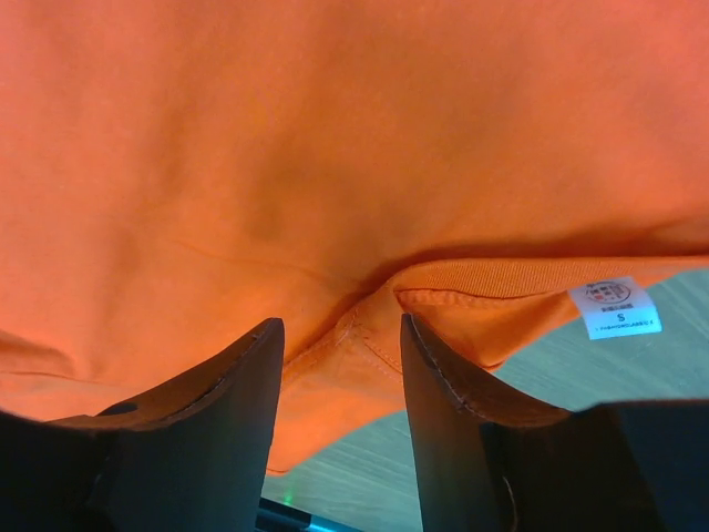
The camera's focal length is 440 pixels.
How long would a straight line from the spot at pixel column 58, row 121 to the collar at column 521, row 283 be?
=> 170 mm
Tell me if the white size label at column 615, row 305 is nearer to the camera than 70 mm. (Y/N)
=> N
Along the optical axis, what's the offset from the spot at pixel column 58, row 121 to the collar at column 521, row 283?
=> 28 mm
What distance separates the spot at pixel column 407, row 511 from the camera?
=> 330 mm
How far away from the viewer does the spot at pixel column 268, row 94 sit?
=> 134 mm
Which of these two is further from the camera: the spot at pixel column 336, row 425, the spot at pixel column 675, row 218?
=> The spot at pixel column 336, row 425
